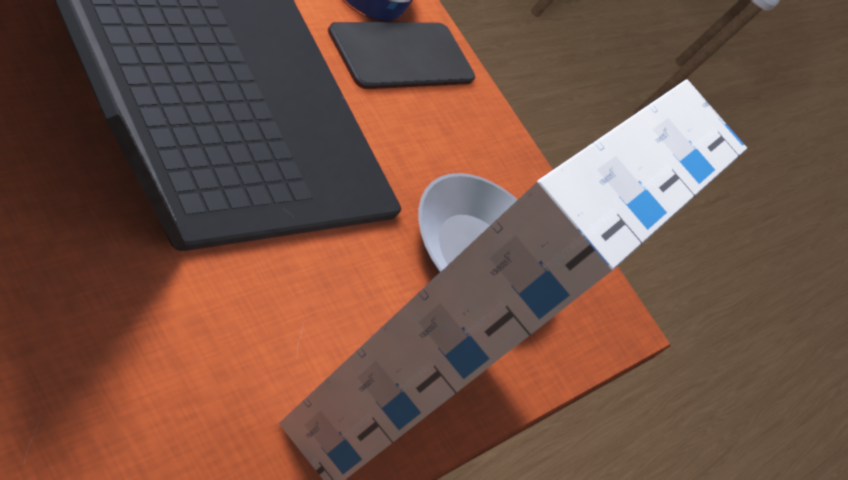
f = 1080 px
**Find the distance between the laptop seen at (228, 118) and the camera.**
82.5 cm

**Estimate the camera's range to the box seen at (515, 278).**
55.5 cm

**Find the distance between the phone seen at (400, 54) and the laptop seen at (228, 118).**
22.7 cm

